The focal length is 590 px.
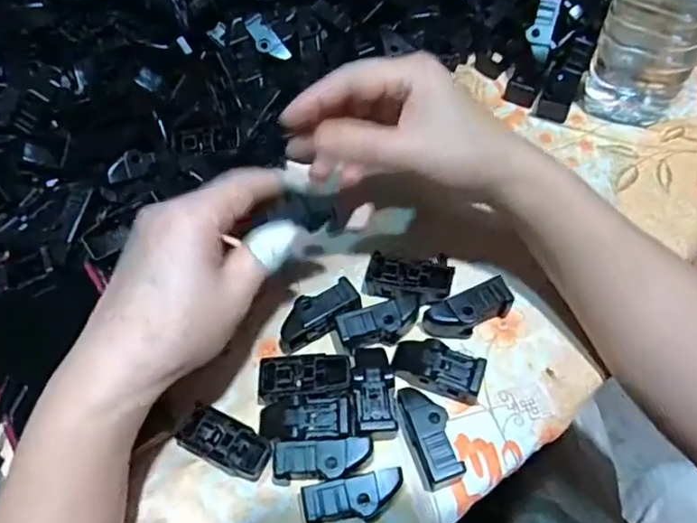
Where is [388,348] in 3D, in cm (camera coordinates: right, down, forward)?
(2.3, 4.8, 33.3)

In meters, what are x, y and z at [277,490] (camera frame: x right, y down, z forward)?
(-0.036, 0.115, 0.305)

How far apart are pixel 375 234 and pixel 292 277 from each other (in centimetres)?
6.0

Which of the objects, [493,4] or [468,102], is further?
[493,4]

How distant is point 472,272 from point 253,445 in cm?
16.1

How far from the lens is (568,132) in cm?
41.5

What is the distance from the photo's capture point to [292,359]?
0.321 m

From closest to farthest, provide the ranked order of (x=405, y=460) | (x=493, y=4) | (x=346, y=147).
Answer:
(x=346, y=147), (x=405, y=460), (x=493, y=4)

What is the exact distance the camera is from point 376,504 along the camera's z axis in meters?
0.280

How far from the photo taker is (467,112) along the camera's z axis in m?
0.291

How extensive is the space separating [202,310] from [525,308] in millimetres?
191

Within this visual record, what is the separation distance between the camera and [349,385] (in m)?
0.313

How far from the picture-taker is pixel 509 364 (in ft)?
1.082

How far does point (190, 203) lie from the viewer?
261 millimetres

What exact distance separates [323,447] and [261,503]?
0.042 metres

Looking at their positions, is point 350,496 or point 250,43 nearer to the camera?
point 350,496

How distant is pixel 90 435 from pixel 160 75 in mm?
255

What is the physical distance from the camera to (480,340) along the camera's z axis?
1.110 ft

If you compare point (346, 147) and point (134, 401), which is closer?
point (134, 401)

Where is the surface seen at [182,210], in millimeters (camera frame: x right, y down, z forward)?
(-72, -23, 259)

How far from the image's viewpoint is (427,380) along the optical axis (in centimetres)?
31.6

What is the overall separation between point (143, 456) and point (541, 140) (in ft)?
1.051

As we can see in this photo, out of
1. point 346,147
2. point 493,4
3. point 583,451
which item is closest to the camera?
point 346,147
